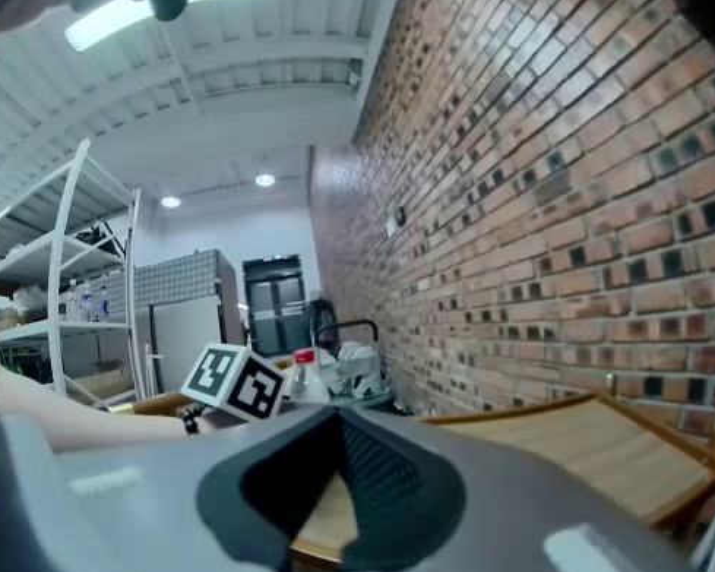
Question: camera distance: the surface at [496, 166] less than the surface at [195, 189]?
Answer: yes

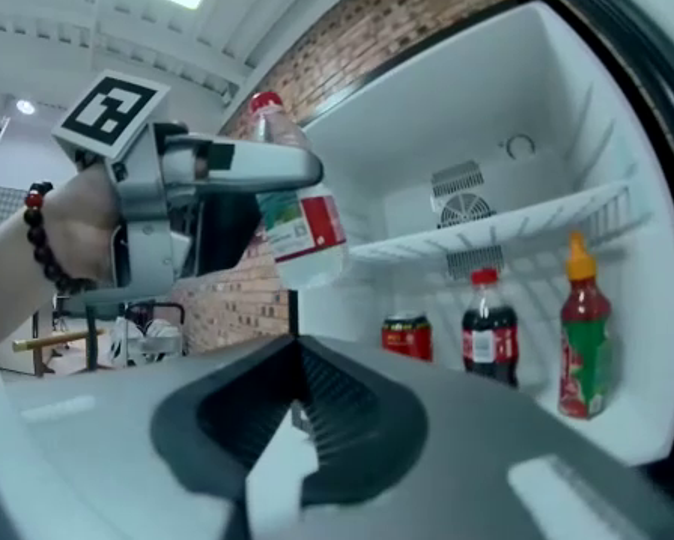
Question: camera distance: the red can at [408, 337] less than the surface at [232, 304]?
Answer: yes

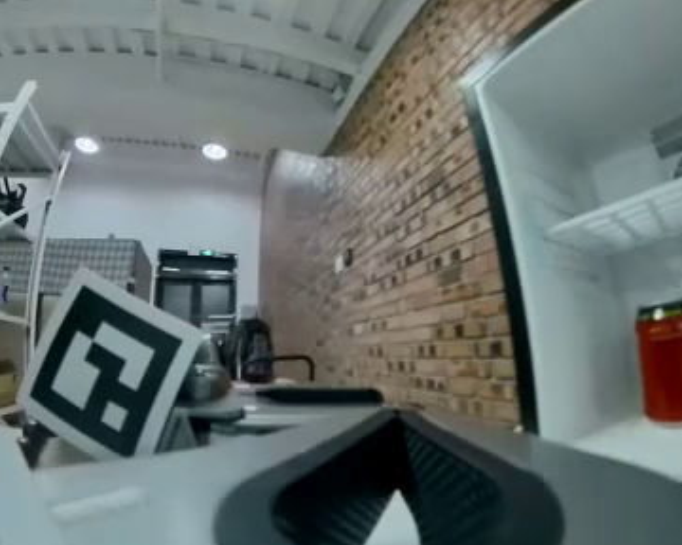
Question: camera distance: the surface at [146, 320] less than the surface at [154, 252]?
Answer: yes

